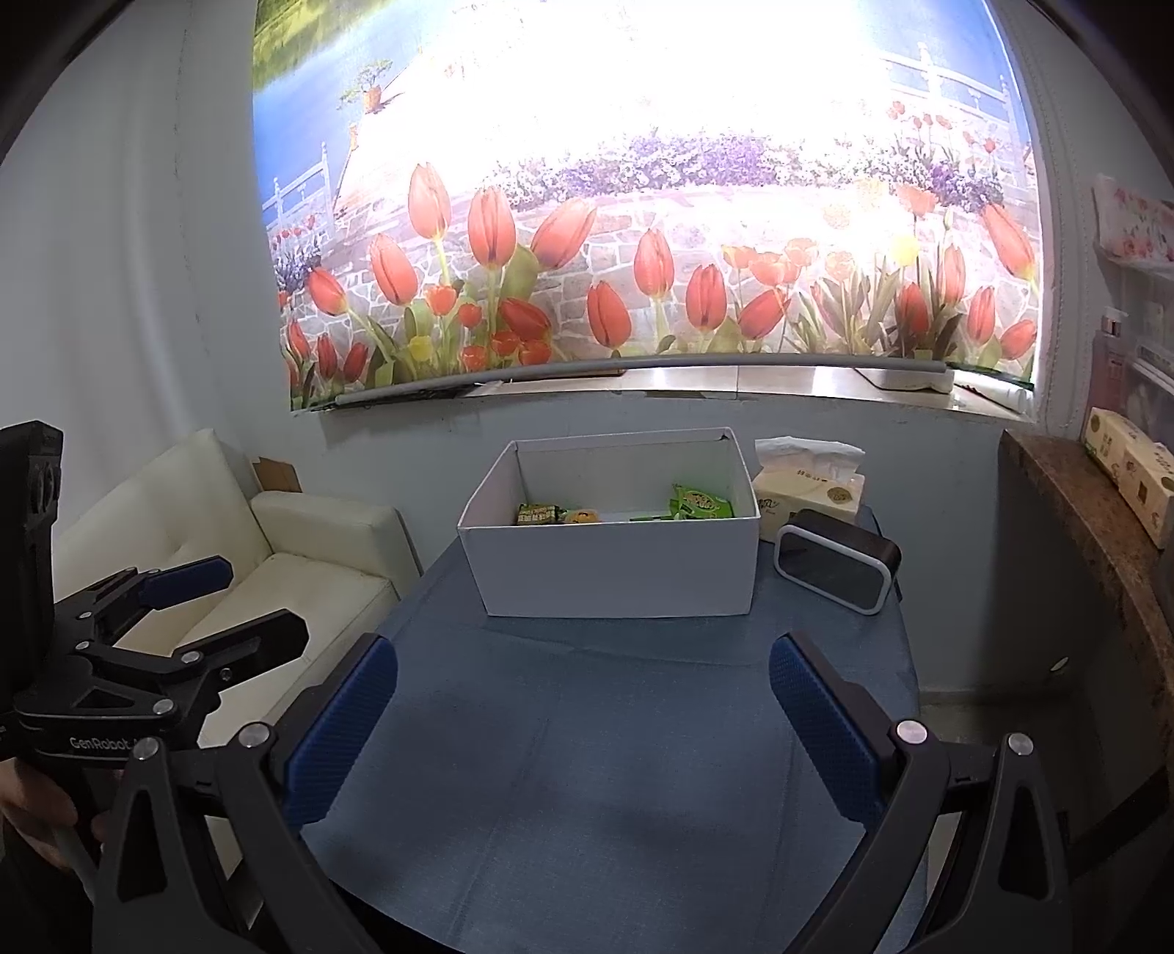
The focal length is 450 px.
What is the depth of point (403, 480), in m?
0.959
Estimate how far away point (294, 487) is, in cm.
115.8
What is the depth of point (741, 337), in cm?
58.4
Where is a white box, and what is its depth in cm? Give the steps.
Pixel: (613, 568)
Endpoints: (459, 531), (758, 520)
Apparent size = √((758 − 459)² + (531 − 520)²) = 299 px
True size ≈ 27.6 cm
Distance from the camera = focal length × true size / apparent size = 450 × 27.6 / 299 = 41.5 cm
